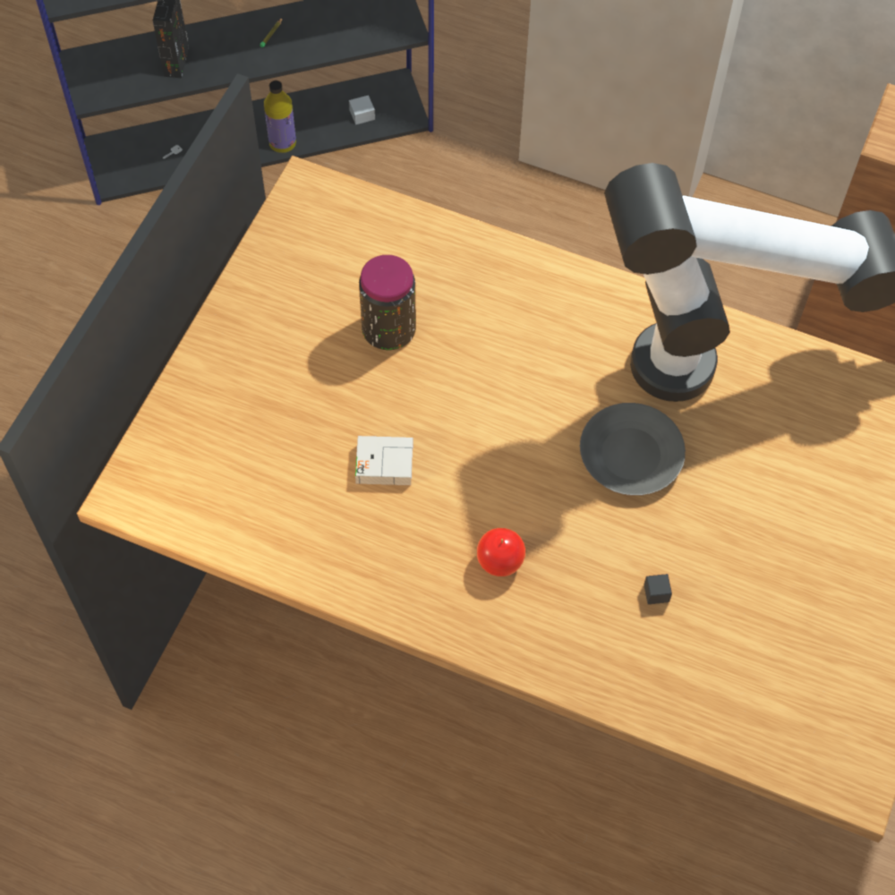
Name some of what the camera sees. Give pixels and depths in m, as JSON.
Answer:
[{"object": "plate", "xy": [632, 448], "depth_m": 2.425}, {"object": "jar", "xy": [387, 302], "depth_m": 2.395}]

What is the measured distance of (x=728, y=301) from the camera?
12.002ft

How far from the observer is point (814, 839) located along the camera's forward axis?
3.060 metres

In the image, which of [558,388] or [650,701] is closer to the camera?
[650,701]

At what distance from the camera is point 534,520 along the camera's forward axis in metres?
2.369

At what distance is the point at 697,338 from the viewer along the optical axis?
91.86 inches

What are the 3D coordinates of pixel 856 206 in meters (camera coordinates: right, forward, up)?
(0.806, 3.158, 0.476)

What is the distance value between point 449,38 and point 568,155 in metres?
0.525

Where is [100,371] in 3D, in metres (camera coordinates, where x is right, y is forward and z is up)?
(-0.529, 2.444, 0.115)

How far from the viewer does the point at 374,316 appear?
7.967ft

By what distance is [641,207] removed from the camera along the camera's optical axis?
6.885ft

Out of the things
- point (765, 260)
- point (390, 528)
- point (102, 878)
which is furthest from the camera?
point (102, 878)

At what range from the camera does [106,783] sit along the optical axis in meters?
3.099

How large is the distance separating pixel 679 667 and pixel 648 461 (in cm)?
32.9

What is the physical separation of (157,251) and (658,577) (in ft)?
3.014

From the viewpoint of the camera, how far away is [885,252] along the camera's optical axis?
2284 mm

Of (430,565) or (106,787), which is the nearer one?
(430,565)

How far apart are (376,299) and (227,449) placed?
0.320 meters
